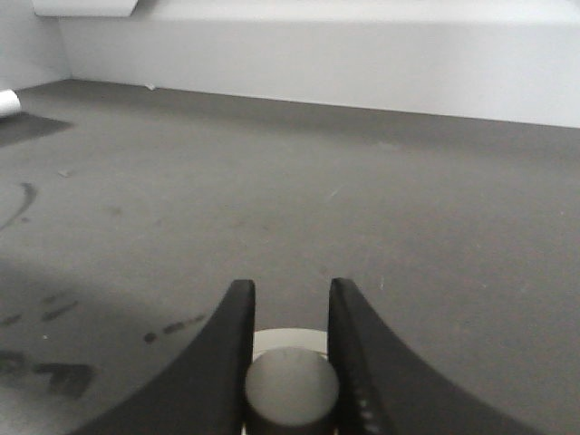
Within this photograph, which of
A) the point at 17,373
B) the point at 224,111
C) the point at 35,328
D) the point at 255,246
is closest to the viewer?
the point at 17,373

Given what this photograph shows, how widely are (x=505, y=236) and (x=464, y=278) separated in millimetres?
75

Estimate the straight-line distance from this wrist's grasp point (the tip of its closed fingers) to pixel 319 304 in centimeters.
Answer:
18.9

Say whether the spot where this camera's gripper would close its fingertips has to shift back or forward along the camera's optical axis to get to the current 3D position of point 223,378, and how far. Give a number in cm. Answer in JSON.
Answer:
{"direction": "back", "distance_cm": 4.8}

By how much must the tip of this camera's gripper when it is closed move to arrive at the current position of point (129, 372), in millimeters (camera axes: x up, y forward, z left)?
(-62, 125, 87)

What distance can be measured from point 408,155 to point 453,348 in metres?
0.301

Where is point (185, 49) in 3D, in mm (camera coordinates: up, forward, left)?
(279, 822, 192)

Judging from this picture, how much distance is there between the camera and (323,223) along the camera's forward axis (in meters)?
0.386

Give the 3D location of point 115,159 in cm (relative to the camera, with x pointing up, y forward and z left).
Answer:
(5.2, 54.1, 21.0)

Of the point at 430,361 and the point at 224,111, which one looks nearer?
the point at 430,361

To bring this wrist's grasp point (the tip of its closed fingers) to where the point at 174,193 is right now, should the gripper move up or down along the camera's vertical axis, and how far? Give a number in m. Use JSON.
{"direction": "up", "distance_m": 0.039}

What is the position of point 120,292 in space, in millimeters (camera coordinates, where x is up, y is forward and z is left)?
(-61, 307, 115)

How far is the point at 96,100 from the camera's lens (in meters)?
0.820

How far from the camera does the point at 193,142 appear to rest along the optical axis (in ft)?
1.920

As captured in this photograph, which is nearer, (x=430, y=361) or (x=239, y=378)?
(x=239, y=378)

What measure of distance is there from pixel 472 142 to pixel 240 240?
33.8cm

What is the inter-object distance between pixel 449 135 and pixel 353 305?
1.711ft

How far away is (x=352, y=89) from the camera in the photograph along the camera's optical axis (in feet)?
2.282

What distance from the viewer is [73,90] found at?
0.903 meters

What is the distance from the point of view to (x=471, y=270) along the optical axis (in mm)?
324

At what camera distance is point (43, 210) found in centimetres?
42.1

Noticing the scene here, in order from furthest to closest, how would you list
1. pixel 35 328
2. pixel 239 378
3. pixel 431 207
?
pixel 431 207 > pixel 35 328 > pixel 239 378

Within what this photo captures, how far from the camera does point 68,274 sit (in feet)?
1.071

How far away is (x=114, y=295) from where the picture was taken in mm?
303

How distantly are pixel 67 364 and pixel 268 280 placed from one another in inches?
5.15

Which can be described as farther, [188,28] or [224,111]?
[188,28]

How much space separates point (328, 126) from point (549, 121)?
0.286 meters
